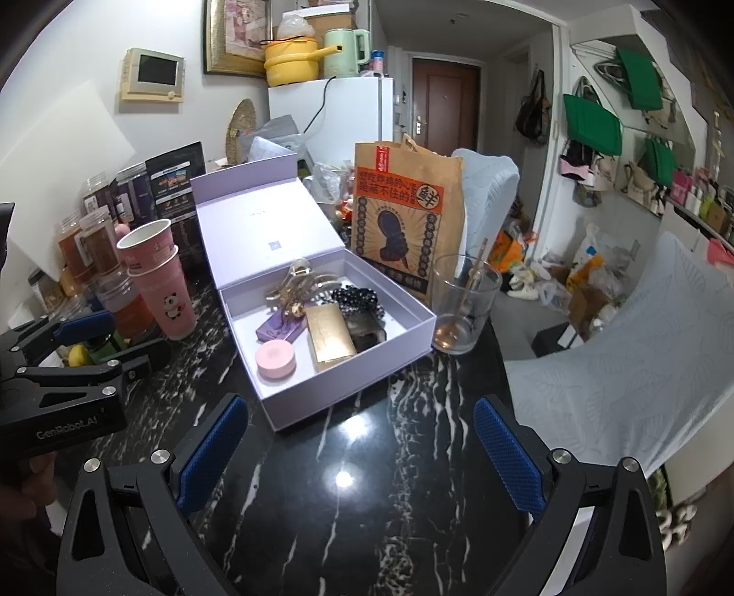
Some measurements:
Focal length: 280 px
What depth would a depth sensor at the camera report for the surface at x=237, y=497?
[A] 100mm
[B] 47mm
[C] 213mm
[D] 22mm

[C]

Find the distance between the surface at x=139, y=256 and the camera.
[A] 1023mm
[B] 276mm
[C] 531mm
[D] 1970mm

[B]

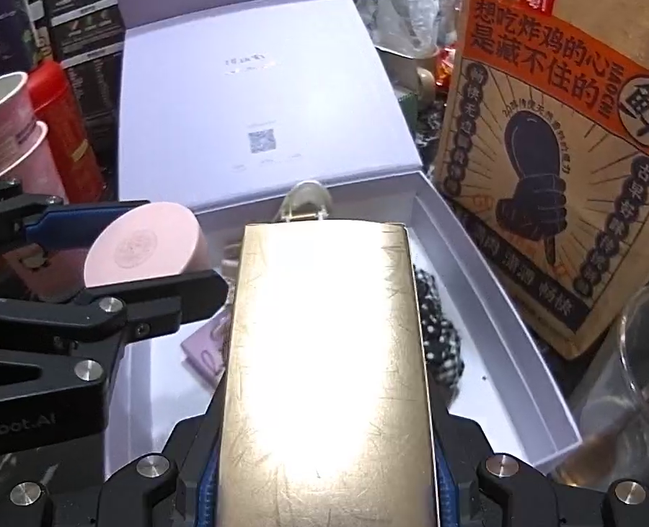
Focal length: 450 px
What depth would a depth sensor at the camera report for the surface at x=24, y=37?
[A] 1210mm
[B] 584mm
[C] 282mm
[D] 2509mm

[C]

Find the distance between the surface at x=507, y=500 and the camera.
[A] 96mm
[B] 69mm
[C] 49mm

[B]

